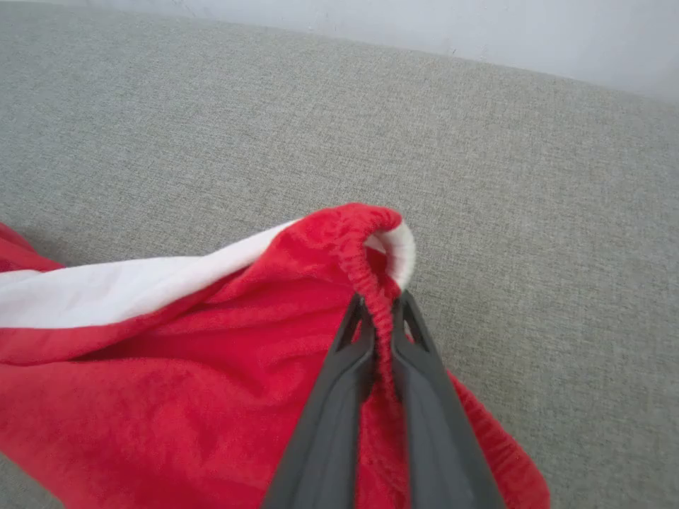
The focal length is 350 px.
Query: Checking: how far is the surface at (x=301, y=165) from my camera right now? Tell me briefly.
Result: The depth of the surface at (x=301, y=165) is 21.7 cm.
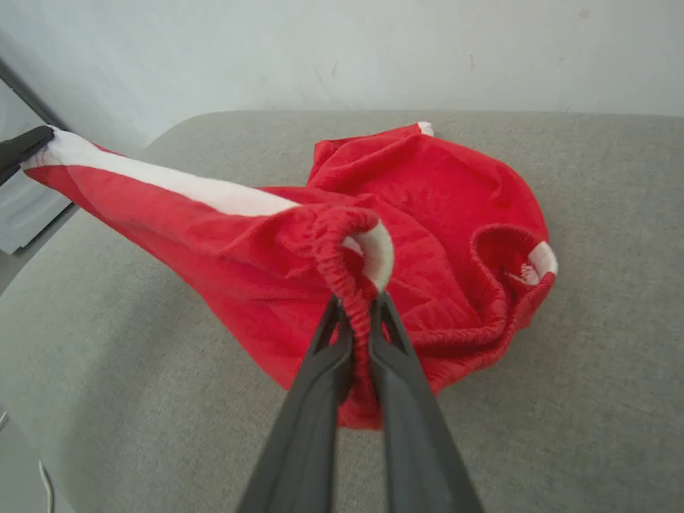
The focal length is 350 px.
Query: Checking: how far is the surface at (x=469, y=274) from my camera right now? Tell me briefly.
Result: The depth of the surface at (x=469, y=274) is 21.1 cm.
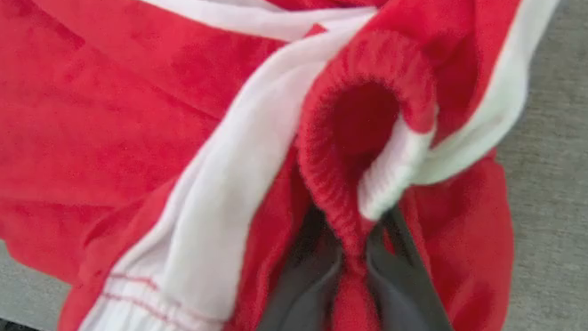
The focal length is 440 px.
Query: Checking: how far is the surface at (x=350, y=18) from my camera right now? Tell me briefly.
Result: The depth of the surface at (x=350, y=18) is 12.0 cm.
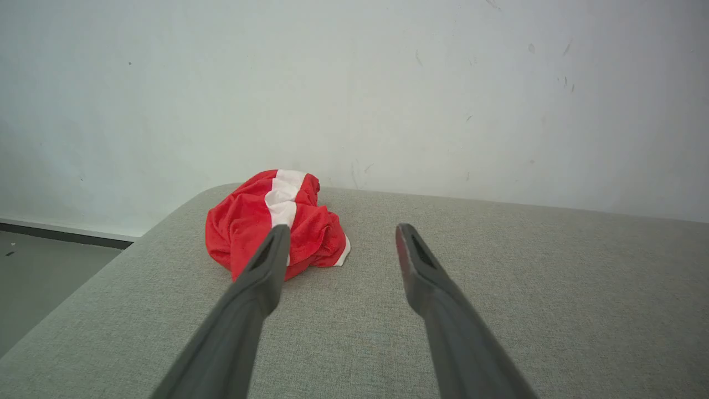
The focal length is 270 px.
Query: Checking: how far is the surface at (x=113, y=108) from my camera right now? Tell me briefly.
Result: The depth of the surface at (x=113, y=108) is 68.4 cm.
